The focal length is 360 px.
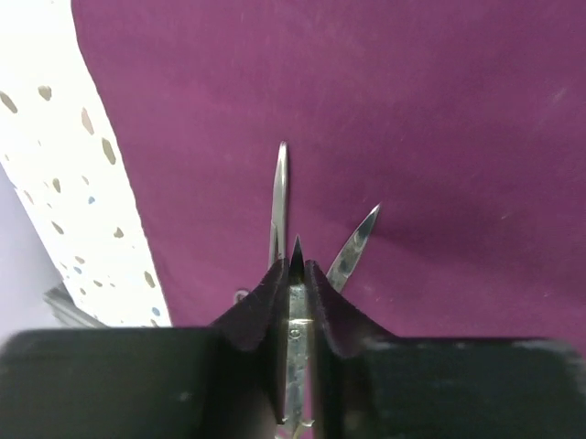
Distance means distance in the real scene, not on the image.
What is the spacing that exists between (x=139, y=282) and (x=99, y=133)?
5.57 inches

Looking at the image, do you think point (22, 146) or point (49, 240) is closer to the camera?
point (22, 146)

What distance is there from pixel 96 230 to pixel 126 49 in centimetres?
18.2

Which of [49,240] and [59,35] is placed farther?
[49,240]

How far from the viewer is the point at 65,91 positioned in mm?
225

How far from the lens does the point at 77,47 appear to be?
0.197m

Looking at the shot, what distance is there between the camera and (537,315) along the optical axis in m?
0.142

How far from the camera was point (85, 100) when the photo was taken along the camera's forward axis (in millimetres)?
219

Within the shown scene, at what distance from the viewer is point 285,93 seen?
14.8 centimetres

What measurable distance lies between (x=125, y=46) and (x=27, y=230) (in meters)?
0.374

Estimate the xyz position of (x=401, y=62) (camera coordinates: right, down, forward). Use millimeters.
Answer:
(34, -55, 120)

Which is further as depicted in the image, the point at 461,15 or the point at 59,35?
the point at 59,35

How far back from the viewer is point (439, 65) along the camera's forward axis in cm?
11.5

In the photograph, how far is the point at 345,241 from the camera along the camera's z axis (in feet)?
0.567

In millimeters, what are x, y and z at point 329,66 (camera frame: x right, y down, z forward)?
(11, -59, 133)

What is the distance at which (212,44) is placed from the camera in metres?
0.153

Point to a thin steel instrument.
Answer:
[296, 315]

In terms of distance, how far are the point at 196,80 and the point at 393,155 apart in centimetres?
9.8
